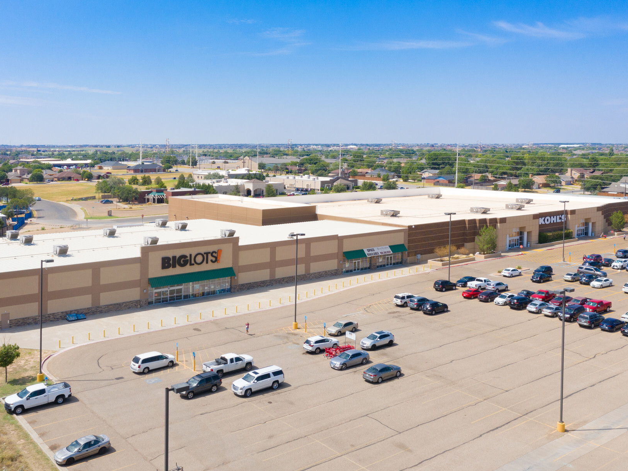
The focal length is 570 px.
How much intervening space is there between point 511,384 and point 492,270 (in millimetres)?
34157

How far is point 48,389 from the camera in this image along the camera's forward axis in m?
30.6

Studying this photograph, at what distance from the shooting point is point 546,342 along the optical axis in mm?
42619

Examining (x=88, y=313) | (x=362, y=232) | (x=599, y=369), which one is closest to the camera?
(x=599, y=369)

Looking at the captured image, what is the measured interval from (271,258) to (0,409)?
3293 cm

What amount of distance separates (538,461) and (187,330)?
89.7 feet

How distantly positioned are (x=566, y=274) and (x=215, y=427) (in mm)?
48005

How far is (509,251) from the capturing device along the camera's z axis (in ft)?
261

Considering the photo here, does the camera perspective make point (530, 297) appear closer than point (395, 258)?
Yes

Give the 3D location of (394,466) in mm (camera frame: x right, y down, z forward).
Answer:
(3500, 10083, 25134)

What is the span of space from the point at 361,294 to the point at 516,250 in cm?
3314

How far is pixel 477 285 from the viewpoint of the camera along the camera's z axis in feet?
187

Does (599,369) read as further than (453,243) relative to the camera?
No

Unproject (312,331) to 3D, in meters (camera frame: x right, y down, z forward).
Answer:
(-0.13, 7.46, 44.79)

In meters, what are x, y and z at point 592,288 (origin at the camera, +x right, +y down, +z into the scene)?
(28.55, 5.43, 59.38)

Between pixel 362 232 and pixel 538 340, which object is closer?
pixel 538 340

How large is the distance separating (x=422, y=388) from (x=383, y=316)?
50.1 feet

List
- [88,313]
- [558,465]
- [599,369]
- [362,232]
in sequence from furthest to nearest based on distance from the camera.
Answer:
1. [362,232]
2. [88,313]
3. [599,369]
4. [558,465]

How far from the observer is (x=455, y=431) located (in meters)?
28.5

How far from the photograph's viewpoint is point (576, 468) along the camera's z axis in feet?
83.3

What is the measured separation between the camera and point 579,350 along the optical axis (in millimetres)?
41247

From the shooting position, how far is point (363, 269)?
68.0m

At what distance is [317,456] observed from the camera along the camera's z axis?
25.8 metres
